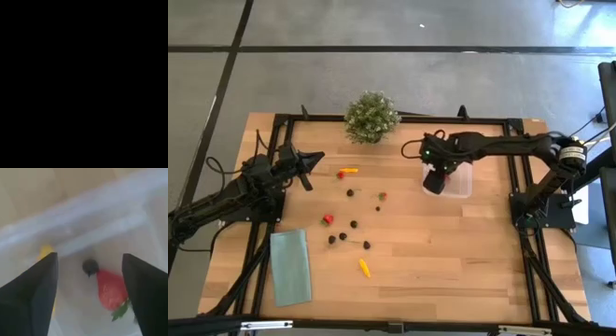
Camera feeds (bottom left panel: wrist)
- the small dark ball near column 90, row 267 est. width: 15mm
